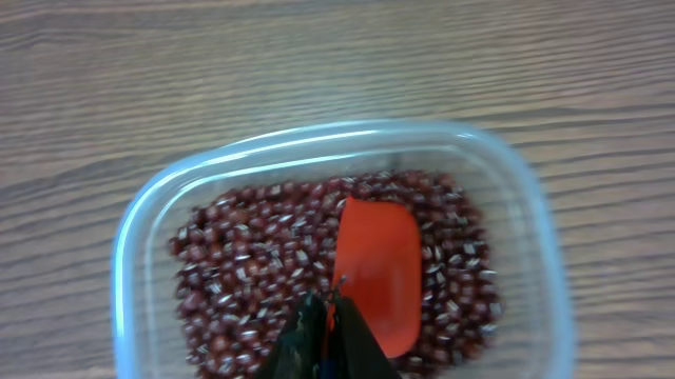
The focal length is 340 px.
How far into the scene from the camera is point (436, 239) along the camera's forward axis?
14.9 centimetres

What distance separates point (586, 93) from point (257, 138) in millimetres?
194

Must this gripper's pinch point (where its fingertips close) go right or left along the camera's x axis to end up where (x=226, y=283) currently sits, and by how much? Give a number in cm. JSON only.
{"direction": "left", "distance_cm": 4.6}

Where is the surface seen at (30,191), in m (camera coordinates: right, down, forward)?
(-0.183, 0.002, 0.204)

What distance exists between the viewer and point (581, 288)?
183 millimetres

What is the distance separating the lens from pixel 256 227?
0.150 meters

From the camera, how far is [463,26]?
0.675 feet

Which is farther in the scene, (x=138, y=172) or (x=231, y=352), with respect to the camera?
(x=138, y=172)

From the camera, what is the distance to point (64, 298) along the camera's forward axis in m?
0.195

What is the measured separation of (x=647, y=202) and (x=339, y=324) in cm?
20.6

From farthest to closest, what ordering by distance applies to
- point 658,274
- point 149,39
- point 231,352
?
point 149,39
point 658,274
point 231,352

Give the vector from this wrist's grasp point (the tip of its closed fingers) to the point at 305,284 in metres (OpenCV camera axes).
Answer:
(-0.012, 0.006, 0.049)

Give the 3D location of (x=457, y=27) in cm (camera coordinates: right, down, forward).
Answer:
(7.4, -9.7, 20.6)

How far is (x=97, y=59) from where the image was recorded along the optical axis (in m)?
0.214

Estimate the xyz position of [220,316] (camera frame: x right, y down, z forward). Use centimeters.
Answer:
(-4.8, 5.4, 14.3)

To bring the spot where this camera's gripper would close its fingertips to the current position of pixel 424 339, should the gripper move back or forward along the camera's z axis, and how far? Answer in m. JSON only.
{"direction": "forward", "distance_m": 0.048}

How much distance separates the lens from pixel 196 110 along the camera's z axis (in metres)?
0.206

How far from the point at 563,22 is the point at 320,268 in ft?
0.673

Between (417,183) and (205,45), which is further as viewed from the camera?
(205,45)

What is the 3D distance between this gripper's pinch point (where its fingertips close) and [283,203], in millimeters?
69

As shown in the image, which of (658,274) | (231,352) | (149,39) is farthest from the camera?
(149,39)

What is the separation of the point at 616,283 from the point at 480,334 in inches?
3.90

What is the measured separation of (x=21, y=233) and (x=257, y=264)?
0.162 meters

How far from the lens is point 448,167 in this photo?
7.59 inches

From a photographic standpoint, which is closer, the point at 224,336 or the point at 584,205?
the point at 224,336

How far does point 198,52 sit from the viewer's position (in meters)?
0.211

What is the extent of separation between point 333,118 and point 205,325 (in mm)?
127
